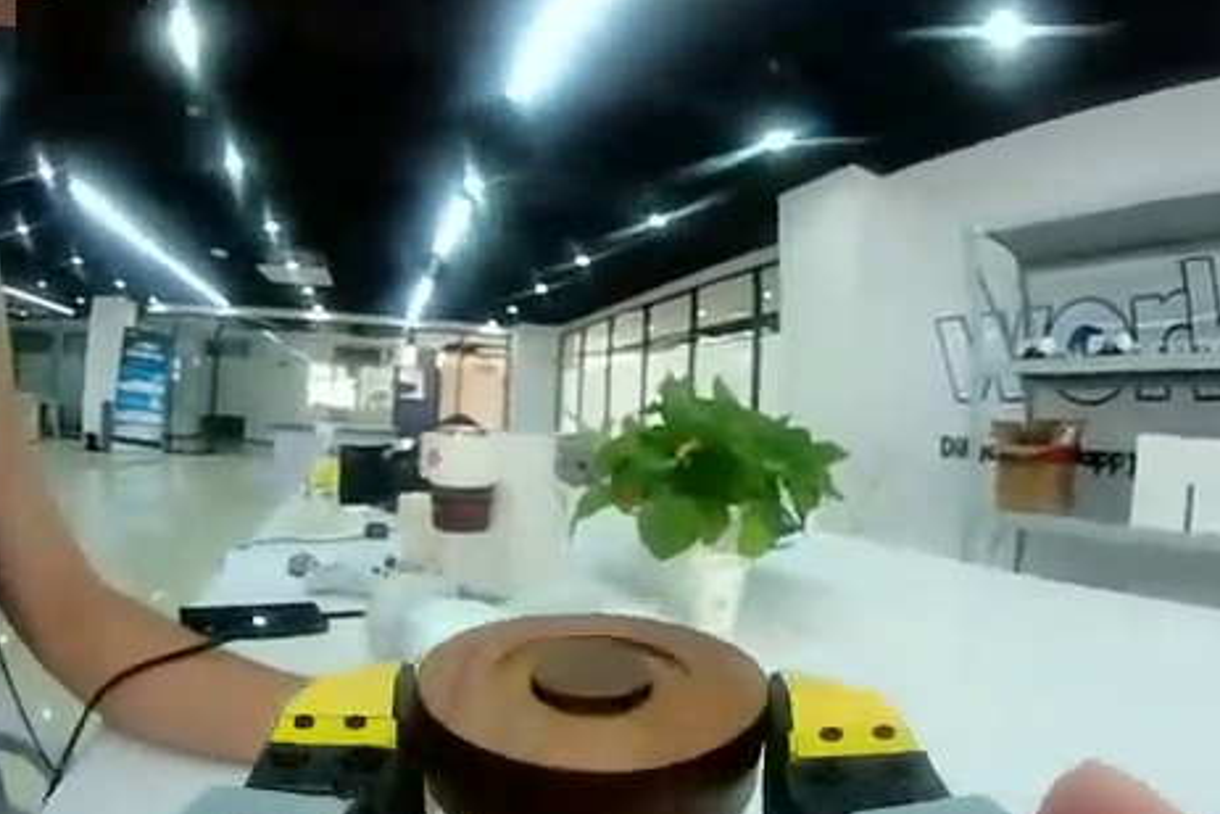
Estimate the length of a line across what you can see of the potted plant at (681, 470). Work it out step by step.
Real span ≈ 26.9 cm
Edge pixels: (623, 423), (775, 545)
Span in the image = sqrt((775 - 623)^2 + (545 - 423)^2) = 195 px
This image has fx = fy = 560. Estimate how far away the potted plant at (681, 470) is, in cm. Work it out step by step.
Depth = focal length * real span / span in the image = 560 * 26.9 / 195 = 77.3 cm
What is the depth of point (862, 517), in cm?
295.0
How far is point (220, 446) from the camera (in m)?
5.011
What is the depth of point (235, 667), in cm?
26.7
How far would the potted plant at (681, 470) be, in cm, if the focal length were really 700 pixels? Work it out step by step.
Depth = focal length * real span / span in the image = 700 * 26.9 / 195 = 96.6 cm
